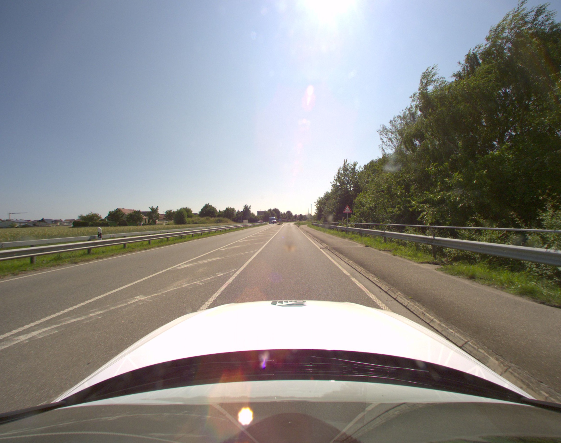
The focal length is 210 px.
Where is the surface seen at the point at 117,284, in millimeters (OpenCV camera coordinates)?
(-3976, 1516, 5358)

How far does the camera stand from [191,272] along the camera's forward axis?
646 cm

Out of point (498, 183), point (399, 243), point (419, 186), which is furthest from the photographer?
point (419, 186)

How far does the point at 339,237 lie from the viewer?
17.4 m

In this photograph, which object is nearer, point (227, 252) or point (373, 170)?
point (227, 252)

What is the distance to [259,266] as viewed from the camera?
729 centimetres

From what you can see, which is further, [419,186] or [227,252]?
[419,186]

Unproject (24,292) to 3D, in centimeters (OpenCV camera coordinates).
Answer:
(-550, 152, 477)

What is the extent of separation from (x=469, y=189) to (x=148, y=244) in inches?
644

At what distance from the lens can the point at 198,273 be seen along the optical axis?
638 centimetres

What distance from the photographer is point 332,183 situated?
3186 centimetres

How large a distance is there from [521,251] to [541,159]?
16.3 ft

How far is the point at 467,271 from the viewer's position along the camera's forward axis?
5.13 meters

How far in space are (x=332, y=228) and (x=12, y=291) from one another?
26.5 meters

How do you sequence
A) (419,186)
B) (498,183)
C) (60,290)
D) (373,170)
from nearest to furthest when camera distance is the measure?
(60,290) < (498,183) < (419,186) < (373,170)

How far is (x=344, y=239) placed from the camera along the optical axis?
16.0 meters

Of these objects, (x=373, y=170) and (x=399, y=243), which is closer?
(x=399, y=243)

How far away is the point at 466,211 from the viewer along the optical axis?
345 inches

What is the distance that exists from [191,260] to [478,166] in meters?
11.8

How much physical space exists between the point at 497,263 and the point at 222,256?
9.25m

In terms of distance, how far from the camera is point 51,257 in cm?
938

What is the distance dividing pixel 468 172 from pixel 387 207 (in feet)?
28.3

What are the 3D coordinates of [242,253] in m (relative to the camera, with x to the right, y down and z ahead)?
(-1.76, 1.48, 10.01)
